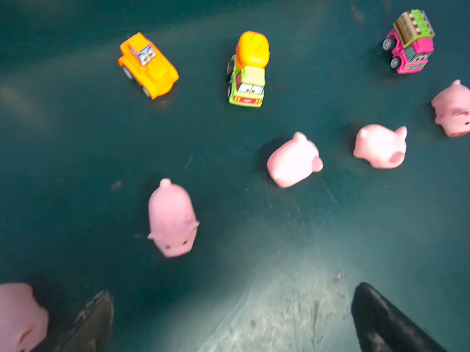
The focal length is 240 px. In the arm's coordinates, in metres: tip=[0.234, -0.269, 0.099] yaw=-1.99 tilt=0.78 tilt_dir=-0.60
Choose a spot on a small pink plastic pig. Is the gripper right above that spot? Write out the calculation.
Small pink plastic pig: at (457, 113)
Going straight down, the gripper lands at: (207, 271)
Offset right in the picture: about 0.236 m
Offset up in the picture: about 0.127 m
Picture right, in the arm's axes = (cos(yaw), sin(yaw)) = (cos(-1.99), sin(-1.99)) = (-0.407, -0.913)
Picture up, in the arm's axes = (-sin(yaw), cos(yaw)) = (0.913, -0.407)
Move = offset right * picture right + offset up * picture up = 0.236 * (-0.407, -0.913) + 0.127 * (0.913, -0.407) = (0.020, -0.267) m
Target = tip + move = (0.234, -0.269) + (0.020, -0.267) = (0.254, -0.536) m
Distance to move = sqrt(0.020^2 + (-0.267)^2) = 0.268 m
Lined up (within 0.02 m)? 0.268 >= 0.02, so no
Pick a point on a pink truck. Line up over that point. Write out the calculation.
Pink truck: at (407, 41)
Going straight down, the gripper lands at: (207, 271)
Offset right in the picture: about 0.192 m
Offset up in the picture: about 0.194 m
Picture right, in the arm's axes = (cos(yaw), sin(yaw)) = (cos(-1.99), sin(-1.99)) = (-0.407, -0.913)
Picture up, in the arm's axes = (-sin(yaw), cos(yaw)) = (0.913, -0.407)
Move = offset right * picture right + offset up * picture up = 0.192 * (-0.407, -0.913) + 0.194 * (0.913, -0.407) = (0.099, -0.254) m
Target = tip + move = (0.234, -0.269) + (0.099, -0.254) = (0.333, -0.523) m
Distance to move = sqrt(0.099^2 + (-0.254)^2) = 0.273 m
Already lined up (within 0.02 m)? 0.273 >= 0.02, so no
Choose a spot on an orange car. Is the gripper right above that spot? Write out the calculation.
Orange car: at (146, 66)
Going straight down, the gripper lands at: (207, 271)
Offset right in the picture: about -0.052 m
Offset up in the picture: about 0.140 m
Picture right, in the arm's axes = (cos(yaw), sin(yaw)) = (cos(-1.99), sin(-1.99)) = (-0.407, -0.913)
Picture up, in the arm's axes = (-sin(yaw), cos(yaw)) = (0.913, -0.407)
Move = offset right * picture right + offset up * picture up = -0.052 * (-0.407, -0.913) + 0.140 * (0.913, -0.407) = (0.149, -0.010) m
Target = tip + move = (0.234, -0.269) + (0.149, -0.010) = (0.383, -0.279) m
Distance to move = sqrt(0.149^2 + (-0.010)^2) = 0.149 m
Lined up (within 0.02 m)? 0.149 >= 0.02, so no
